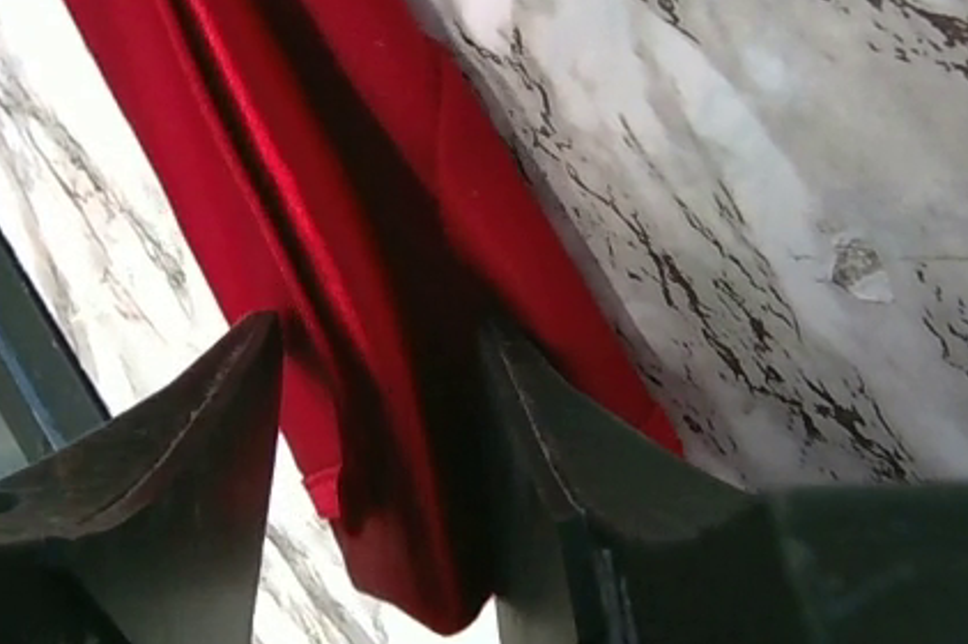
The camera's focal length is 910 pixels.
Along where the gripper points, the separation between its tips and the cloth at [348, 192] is 0.014 meters.
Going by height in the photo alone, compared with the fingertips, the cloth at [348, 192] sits higher.
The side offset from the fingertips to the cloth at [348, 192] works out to 0.004 meters to the left.
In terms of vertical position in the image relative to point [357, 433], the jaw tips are further up.
